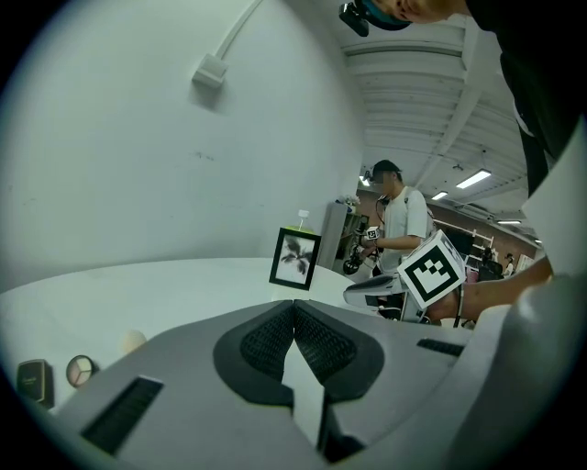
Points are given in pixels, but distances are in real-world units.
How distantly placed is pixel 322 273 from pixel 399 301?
1.111ft

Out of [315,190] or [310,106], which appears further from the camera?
[315,190]

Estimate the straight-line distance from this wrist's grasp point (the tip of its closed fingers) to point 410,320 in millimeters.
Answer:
166

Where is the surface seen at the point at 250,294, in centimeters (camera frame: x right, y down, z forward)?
(-10.2, 14.7, 31.3)

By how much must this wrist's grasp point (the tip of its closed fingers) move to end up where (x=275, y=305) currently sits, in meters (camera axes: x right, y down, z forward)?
(-0.021, 0.000, -0.014)

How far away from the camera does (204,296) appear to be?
26.4cm

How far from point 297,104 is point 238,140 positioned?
427 mm

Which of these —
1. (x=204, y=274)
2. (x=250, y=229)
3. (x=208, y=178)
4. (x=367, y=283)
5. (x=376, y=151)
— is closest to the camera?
(x=367, y=283)

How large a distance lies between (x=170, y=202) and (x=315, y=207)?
2.805 ft

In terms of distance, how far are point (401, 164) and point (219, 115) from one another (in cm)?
400.3

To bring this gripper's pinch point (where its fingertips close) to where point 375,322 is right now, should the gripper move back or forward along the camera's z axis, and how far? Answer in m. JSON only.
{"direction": "back", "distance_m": 0.043}

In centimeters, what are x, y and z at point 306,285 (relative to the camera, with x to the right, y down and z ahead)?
(3.8, 14.6, 37.2)

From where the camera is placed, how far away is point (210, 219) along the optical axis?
43.4cm

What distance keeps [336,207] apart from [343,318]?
3.704 ft

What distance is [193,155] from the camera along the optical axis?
0.327 meters

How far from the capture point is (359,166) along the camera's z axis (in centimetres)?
169.9

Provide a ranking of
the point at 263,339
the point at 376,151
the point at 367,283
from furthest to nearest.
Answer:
the point at 376,151 > the point at 367,283 > the point at 263,339

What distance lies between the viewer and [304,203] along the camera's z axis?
0.862m

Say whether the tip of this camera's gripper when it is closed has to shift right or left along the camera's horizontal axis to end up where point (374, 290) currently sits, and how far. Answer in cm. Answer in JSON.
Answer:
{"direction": "right", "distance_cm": 12.3}

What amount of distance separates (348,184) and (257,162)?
129.3 cm

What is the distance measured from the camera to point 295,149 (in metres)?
0.665

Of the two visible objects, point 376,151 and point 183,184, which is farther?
point 376,151

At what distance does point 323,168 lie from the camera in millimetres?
940

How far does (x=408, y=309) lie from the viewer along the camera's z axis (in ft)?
0.454

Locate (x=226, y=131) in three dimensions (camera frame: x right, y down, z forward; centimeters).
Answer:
(-22.4, -34.1, 37.6)

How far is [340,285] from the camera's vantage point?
0.436m

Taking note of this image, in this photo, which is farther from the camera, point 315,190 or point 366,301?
point 315,190
